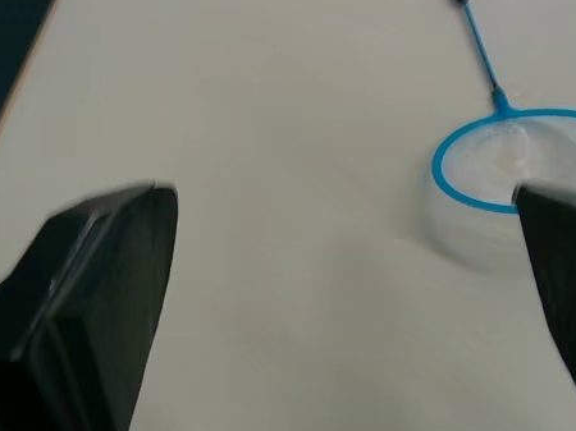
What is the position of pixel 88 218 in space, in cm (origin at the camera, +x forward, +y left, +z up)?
(7.0, 2.7, 0.0)

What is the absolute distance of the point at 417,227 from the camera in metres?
0.179

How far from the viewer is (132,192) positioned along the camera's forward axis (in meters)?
0.079

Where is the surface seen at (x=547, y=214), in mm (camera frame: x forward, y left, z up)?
(83, -44, 0)

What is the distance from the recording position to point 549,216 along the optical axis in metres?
0.082

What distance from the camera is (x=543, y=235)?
0.086 meters

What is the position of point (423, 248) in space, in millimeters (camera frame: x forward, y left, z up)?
(172, -47, -11)

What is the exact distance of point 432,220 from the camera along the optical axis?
0.590 ft

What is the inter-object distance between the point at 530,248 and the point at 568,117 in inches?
5.01

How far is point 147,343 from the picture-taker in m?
0.080

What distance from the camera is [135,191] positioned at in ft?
0.264

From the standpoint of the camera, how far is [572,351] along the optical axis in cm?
7.7

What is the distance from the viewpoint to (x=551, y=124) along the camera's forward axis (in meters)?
0.191
